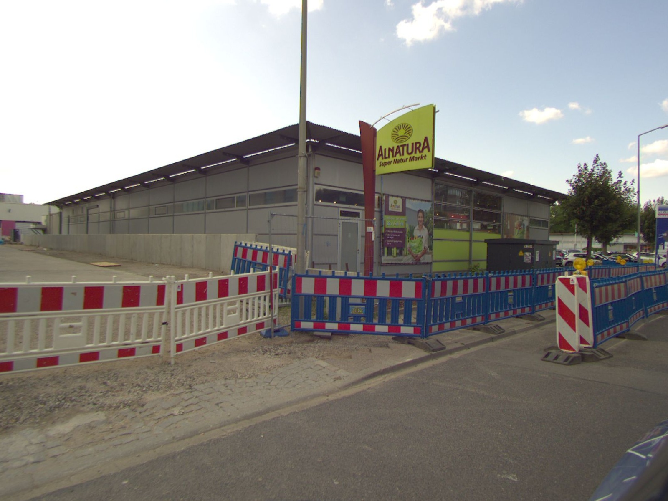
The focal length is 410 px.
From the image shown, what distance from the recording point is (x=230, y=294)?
5900 millimetres

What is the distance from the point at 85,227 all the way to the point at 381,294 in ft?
121

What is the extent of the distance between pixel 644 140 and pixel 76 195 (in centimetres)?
4087

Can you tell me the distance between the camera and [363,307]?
9034 mm

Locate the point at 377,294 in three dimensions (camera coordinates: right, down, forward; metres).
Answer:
(0.68, 0.66, 6.66)

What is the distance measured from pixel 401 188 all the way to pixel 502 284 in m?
9.77

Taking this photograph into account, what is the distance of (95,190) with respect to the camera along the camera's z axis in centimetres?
2940

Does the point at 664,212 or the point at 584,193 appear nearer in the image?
the point at 584,193

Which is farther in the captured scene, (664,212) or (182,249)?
(664,212)

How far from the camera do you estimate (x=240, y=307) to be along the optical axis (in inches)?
333

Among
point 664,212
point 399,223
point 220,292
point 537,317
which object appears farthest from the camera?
point 664,212

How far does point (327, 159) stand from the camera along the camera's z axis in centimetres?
1465

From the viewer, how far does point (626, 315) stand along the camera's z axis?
7.78 metres

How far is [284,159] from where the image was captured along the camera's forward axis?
15207mm

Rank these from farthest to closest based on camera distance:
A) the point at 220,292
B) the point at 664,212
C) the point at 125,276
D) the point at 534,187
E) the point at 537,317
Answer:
the point at 664,212 > the point at 534,187 > the point at 125,276 > the point at 537,317 > the point at 220,292

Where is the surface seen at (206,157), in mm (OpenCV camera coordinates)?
(-5477, -3840, 17441)

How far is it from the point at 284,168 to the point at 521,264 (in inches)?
453

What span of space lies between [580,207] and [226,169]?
828 inches

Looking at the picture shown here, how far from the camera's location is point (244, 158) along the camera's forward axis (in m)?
16.7

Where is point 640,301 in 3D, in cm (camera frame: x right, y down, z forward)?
(637, 102, 910)

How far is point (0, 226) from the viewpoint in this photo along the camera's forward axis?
2172 inches

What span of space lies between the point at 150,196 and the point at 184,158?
334 inches
